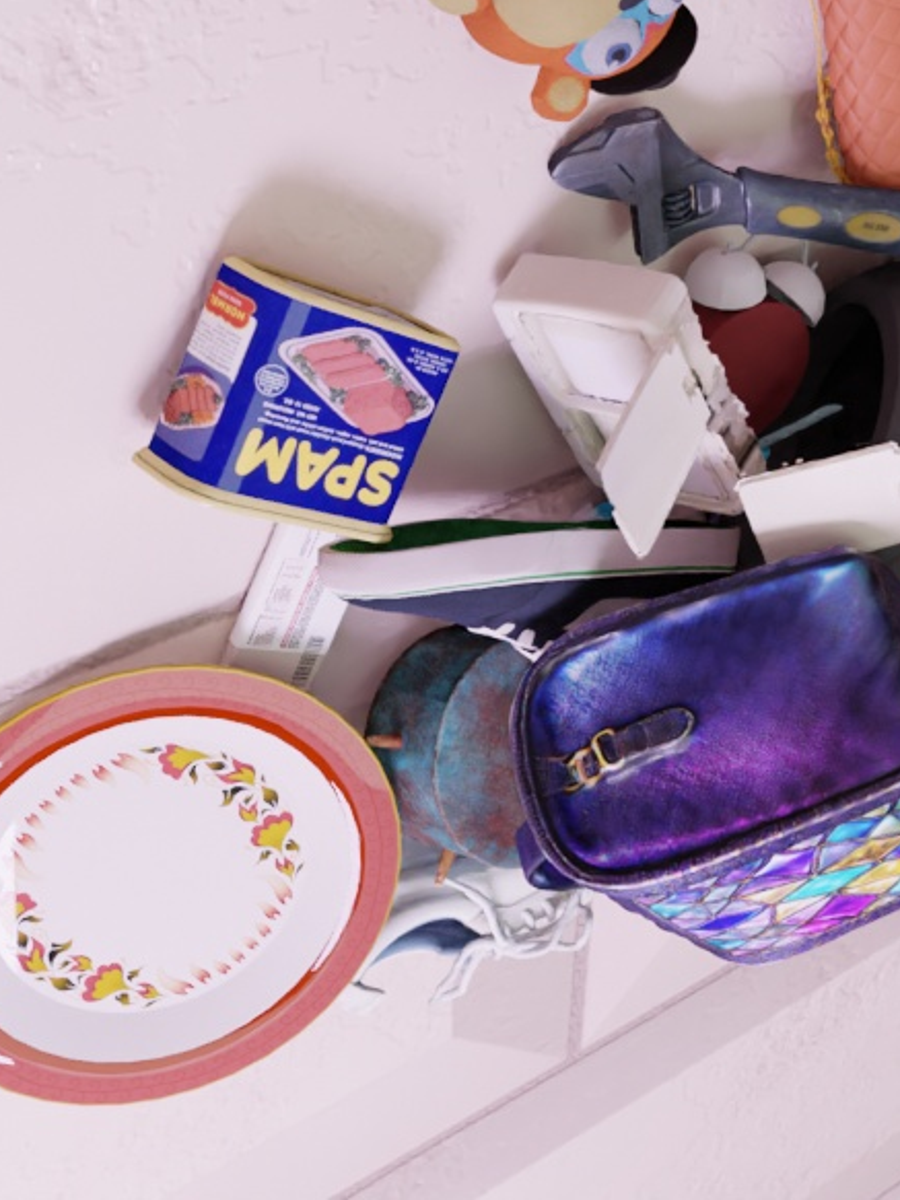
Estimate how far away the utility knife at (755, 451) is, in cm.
96.5
